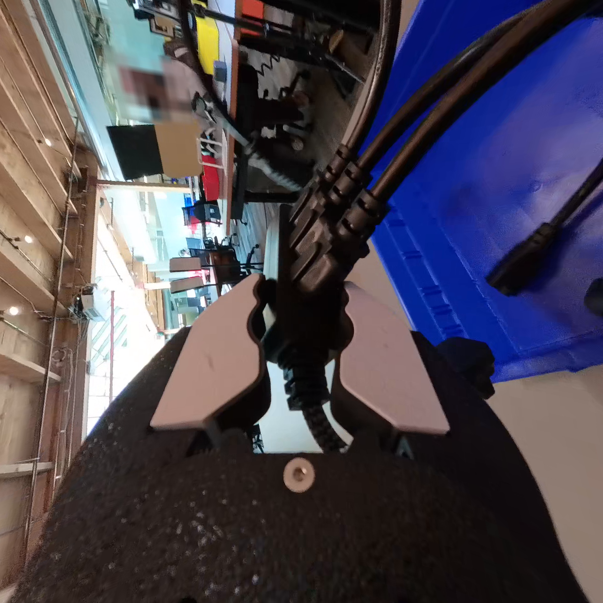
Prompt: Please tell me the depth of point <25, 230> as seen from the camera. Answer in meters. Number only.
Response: 4.222

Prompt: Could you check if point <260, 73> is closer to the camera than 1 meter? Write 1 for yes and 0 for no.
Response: 0

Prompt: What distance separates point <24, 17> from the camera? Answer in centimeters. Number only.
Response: 425.3

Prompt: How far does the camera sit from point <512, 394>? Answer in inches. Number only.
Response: 10.6

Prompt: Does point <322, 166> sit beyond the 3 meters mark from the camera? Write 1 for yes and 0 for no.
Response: 0

